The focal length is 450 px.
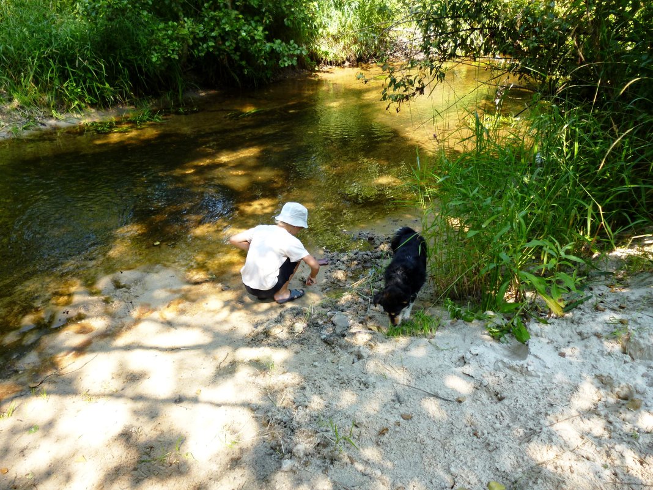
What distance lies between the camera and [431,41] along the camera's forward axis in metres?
4.86

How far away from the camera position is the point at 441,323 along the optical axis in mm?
3561

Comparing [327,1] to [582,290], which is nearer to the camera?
[582,290]

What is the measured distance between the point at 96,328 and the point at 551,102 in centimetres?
443

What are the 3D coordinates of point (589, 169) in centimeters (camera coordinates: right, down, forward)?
(225, -65, 384)

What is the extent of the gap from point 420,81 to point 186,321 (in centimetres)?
347

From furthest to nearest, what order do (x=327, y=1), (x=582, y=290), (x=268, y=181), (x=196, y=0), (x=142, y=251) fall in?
(x=327, y=1) > (x=196, y=0) > (x=268, y=181) > (x=142, y=251) > (x=582, y=290)

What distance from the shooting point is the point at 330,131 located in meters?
8.81

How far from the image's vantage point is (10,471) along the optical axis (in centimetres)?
264

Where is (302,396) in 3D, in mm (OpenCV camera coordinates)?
(-161, 1005, 2986)

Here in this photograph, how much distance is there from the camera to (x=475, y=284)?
12.4 feet

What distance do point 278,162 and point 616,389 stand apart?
5932mm

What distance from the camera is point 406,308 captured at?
3.66 metres

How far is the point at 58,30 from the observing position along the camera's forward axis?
31.1 feet

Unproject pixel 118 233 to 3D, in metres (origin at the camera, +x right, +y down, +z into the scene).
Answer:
(-2.58, -0.14, 5.56)

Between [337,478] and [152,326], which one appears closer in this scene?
[337,478]

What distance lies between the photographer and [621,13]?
374 cm

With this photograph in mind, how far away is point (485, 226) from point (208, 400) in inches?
91.0

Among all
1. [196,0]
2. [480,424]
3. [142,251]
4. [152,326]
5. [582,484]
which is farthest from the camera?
[196,0]

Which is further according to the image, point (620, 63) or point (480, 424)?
point (620, 63)

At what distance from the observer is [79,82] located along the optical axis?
9.47 metres

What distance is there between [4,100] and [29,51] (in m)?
1.12

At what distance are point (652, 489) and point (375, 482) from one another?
1.30 m
